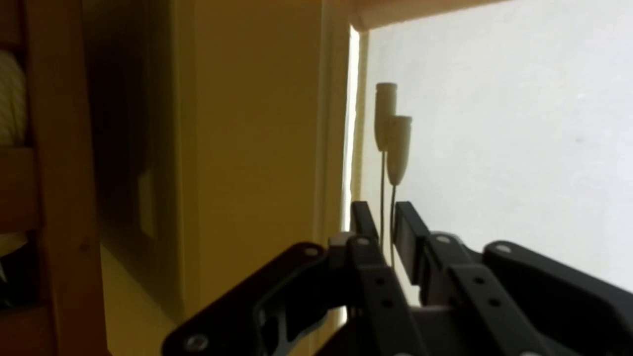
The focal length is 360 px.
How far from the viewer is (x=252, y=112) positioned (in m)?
0.267

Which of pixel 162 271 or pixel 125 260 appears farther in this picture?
pixel 125 260

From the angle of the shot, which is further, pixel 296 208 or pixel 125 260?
pixel 125 260

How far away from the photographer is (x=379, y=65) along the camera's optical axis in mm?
198

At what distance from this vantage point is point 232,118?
11.45 inches

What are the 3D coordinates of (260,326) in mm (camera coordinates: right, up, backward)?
(-15, -38, -93)

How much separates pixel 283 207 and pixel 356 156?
70 millimetres

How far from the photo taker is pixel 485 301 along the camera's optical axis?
89 mm

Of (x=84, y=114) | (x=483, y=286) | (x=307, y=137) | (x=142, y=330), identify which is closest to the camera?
(x=483, y=286)

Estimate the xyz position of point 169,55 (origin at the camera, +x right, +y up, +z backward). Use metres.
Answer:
(-0.158, 0.133, -0.385)

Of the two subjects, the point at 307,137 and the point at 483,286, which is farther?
the point at 307,137

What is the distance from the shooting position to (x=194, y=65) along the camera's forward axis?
0.334 metres

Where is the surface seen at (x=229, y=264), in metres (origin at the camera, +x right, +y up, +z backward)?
(-0.079, -0.075, -0.321)

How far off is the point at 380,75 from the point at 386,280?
13.4 centimetres

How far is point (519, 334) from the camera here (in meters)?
0.076

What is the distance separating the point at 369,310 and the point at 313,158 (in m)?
0.150

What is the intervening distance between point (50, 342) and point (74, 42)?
0.931ft

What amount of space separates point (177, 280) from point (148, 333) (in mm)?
152

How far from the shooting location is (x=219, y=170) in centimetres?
31.5

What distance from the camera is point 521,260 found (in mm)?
114

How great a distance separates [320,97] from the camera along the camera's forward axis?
21.8 cm

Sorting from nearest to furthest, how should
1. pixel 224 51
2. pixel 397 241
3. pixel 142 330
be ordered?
pixel 397 241 < pixel 224 51 < pixel 142 330

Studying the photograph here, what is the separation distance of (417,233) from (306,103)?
12.0 cm
